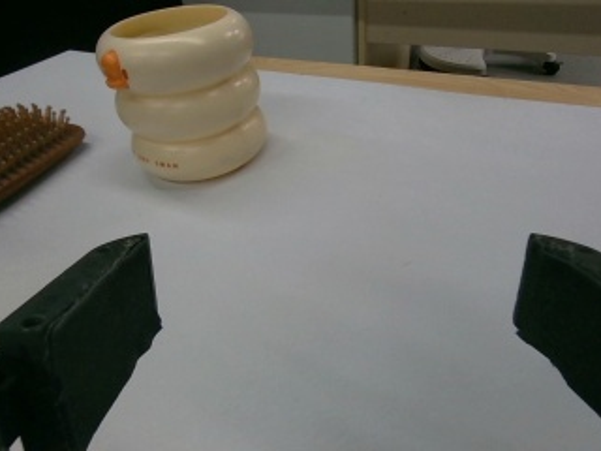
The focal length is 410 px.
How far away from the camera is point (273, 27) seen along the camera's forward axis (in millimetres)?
1512

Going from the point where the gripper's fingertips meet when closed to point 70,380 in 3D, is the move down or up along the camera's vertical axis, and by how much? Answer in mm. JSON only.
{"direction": "down", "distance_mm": 18}

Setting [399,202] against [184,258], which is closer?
[184,258]

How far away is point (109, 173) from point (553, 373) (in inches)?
12.19

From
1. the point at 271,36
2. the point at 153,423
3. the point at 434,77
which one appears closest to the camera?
the point at 153,423

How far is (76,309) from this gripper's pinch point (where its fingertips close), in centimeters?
6.5

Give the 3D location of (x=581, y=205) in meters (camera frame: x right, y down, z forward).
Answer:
(0.162, -0.011, 0.235)

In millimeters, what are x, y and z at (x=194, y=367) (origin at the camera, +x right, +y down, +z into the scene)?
(-47, 63, 179)

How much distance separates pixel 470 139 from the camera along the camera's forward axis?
0.303 m

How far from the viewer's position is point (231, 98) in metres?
0.267

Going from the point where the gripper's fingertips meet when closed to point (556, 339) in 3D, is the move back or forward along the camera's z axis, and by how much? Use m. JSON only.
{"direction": "back", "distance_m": 0.030}

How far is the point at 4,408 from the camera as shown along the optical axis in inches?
2.40

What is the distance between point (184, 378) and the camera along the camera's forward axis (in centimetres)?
17.5

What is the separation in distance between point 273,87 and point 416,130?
168 millimetres

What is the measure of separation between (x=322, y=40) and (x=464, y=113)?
1264mm

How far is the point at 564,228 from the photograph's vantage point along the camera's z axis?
0.222 m

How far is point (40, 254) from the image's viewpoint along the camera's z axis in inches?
9.79

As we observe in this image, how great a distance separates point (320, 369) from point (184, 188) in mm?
171

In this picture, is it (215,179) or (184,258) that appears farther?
(215,179)

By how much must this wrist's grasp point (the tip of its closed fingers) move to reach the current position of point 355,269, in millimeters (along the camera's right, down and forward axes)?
(21, 17, 101)

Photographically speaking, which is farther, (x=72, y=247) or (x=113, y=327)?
(x=72, y=247)

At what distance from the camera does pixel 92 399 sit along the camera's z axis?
2.78 inches

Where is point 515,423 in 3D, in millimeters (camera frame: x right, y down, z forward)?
(78, 72, 148)

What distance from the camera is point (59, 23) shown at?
52.84 inches

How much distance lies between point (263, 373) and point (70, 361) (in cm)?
11.8

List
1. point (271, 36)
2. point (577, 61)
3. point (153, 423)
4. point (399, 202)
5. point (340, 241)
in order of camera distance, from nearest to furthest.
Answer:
point (153, 423), point (340, 241), point (399, 202), point (271, 36), point (577, 61)

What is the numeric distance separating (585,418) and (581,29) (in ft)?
4.398
